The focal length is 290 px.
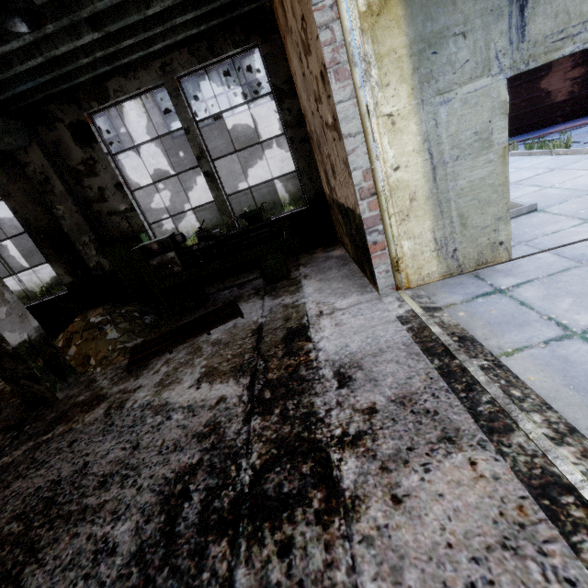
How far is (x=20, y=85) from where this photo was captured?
188 inches

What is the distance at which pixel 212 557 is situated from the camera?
6.35ft

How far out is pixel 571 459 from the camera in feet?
5.84

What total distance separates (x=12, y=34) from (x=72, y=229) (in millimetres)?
3611

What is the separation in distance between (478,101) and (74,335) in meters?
7.33

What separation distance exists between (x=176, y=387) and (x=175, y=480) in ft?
4.67

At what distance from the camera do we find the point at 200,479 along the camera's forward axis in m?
2.49

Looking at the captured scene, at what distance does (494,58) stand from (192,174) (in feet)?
49.5

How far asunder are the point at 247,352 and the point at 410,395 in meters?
2.21

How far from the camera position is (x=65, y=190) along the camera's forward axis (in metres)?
6.17

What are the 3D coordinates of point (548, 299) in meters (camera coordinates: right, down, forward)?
(2.75, 0.05, 3.17)

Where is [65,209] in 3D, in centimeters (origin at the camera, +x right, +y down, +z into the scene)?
(-491, -181, 633)

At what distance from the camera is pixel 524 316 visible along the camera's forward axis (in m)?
3.07

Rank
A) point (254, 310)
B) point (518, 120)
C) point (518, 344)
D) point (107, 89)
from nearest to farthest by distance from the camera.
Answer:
1. point (518, 344)
2. point (254, 310)
3. point (107, 89)
4. point (518, 120)

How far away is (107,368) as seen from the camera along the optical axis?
198 inches

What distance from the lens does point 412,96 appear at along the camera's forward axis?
3.12 m

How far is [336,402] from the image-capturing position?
2.74 metres

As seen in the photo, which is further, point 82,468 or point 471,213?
point 471,213

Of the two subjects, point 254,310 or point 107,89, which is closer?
point 254,310

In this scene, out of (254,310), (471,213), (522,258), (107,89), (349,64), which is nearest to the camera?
(349,64)

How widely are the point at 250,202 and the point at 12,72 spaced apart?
1213cm

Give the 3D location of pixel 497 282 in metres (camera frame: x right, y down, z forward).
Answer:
(2.59, -0.15, 3.74)

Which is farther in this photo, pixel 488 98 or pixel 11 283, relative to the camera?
pixel 11 283
